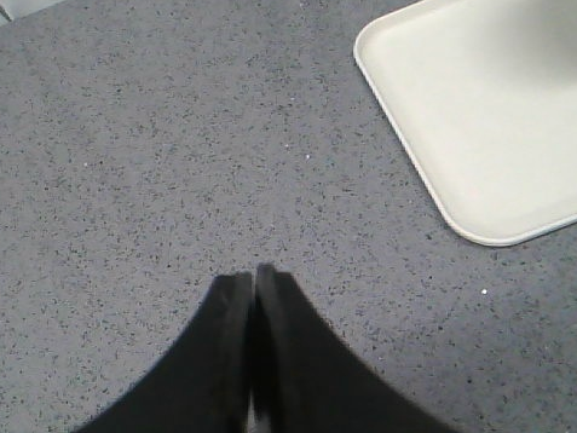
How far away does the spot at (293, 414) sit from the point where this was shot in cm? Answer: 7.2 cm
Need to know if the spot at (93, 108) is further from the camera than the spot at (277, 301). Answer: yes
The spot at (370, 99) — depth in cm? Answer: 46.2 cm
distance the spot at (277, 301) and the spot at (93, 108)
(Unit: cm) Answer: 46.5 cm
Estimate depth: the spot at (96, 196). (Unit: cm) Answer: 47.3 cm
Work out how far the spot at (34, 328) is from the camera's viewpoint. (Unit: cm) Answer: 42.8 cm
Range to the spot at (162, 136) in cm? Answer: 48.9 cm
Measure how far the spot at (293, 414) and the spot at (34, 328) are from each other. (Unit: cm) Answer: 40.4 cm
